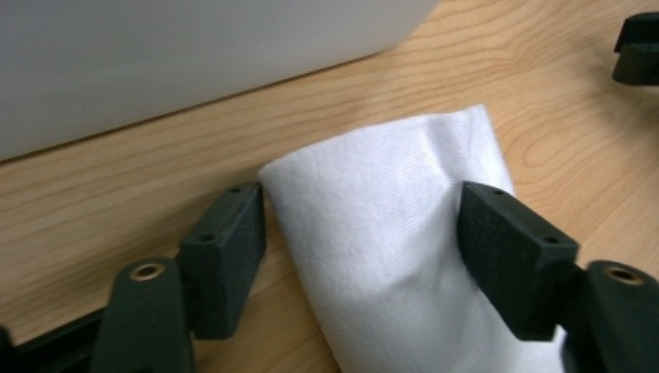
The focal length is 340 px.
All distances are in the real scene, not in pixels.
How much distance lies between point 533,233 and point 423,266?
3.2 centimetres

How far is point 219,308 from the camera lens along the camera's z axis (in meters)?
0.07

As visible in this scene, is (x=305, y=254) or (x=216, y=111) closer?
(x=305, y=254)

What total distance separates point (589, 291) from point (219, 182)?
0.12 m

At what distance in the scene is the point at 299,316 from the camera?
140mm

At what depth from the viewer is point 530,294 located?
0.244ft

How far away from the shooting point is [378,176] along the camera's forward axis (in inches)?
3.80

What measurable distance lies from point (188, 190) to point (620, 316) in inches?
5.12

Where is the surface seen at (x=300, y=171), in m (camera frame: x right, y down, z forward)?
(-0.008, -0.004, 0.092)

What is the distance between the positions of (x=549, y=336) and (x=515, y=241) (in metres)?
0.02

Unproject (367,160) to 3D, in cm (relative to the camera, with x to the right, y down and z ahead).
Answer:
(1.1, -0.7, 9.6)

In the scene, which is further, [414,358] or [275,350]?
[275,350]

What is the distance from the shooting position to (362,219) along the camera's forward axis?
3.65 inches

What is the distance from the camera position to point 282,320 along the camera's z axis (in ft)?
0.44

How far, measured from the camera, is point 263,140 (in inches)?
5.97

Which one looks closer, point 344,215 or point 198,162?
point 344,215

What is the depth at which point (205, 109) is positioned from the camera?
144 millimetres

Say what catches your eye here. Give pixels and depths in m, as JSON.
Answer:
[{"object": "cloth", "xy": [373, 193], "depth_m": 0.095}]
